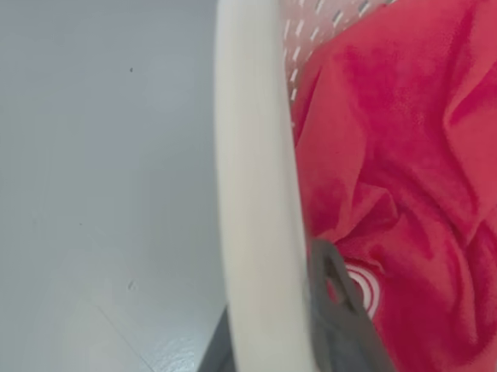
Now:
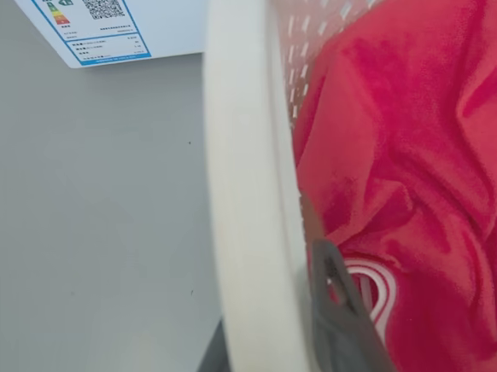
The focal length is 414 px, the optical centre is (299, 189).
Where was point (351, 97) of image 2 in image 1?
[341, 103]
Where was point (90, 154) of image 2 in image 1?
[71, 151]
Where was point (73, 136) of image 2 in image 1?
[53, 132]
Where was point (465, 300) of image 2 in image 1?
[446, 305]
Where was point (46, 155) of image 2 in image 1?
[24, 150]
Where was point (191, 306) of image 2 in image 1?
[171, 308]
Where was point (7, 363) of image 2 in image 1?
out of view
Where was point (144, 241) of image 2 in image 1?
[124, 241]
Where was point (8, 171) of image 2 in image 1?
out of view
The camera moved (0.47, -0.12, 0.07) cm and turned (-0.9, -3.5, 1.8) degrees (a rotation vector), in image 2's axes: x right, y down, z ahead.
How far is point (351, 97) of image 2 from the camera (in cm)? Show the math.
In image 1: (341, 103)
Lens distortion: small
Corrected for the turn = (341, 103) rotated by (0.9, 3.5, -1.8) degrees = (364, 94)
Shift in x = 364 − 351 = 13 px
Pixels from centre = 364 − 299 = 65 px
Depth = (focal length × move right − pixels from centre × move ahead) / shift = (414 × 0.47 − 65 × 0.07) / 13 = (194.58 − 4.55) / 13 = 190.03 / 13 = 14.6 cm
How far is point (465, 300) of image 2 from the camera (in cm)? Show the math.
In image 1: (446, 305)
Lens distortion: small
Corrected for the turn = (446, 305) rotated by (0.9, 3.5, -1.8) degrees = (478, 296)
Shift in x = 478 − 465 = 13 px
Pixels from centre = 478 − 299 = 179 px
Depth = (focal length × move right − pixels from centre × move ahead) / shift = (414 × 0.47 − 179 × 0.07) / 13 = (194.58 − 12.53) / 13 = 182.05 / 13 = 14.0 cm
